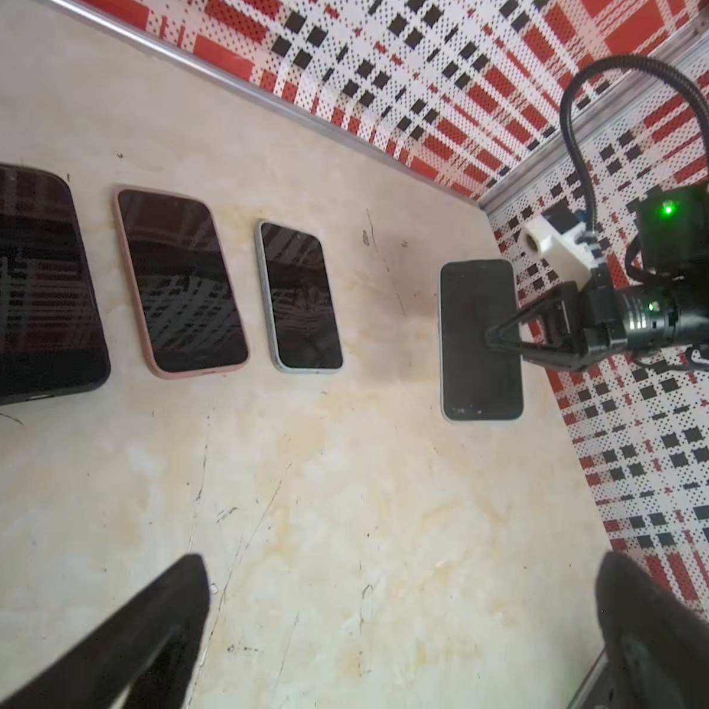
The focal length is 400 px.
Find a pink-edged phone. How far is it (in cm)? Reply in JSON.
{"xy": [191, 328], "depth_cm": 31.0}
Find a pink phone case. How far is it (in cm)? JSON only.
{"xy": [132, 282], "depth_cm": 29.5}
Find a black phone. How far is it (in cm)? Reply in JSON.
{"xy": [13, 311], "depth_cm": 24.0}
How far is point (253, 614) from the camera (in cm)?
27.3
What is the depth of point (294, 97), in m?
0.551
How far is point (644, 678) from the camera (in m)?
0.078
